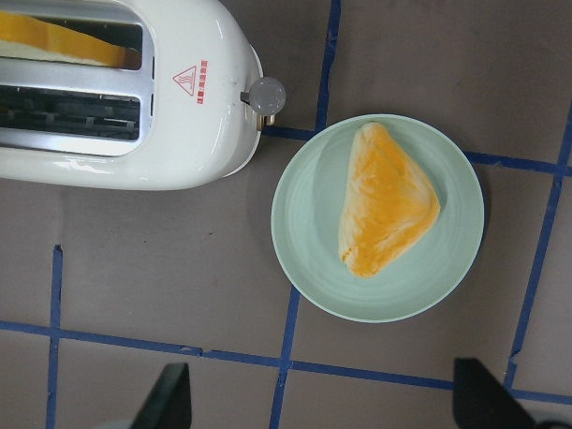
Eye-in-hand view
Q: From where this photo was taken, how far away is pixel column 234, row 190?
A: Its depth is about 42.3 centimeters.
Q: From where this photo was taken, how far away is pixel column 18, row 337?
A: Its depth is about 45.7 centimeters.
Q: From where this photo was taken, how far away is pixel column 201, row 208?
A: Its depth is about 42.7 centimeters.
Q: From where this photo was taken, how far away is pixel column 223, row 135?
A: Its depth is about 26.6 centimeters.
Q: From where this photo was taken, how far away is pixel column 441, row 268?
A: Its depth is about 42.0 centimeters.
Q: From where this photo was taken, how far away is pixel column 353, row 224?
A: Its depth is about 38.5 centimeters.
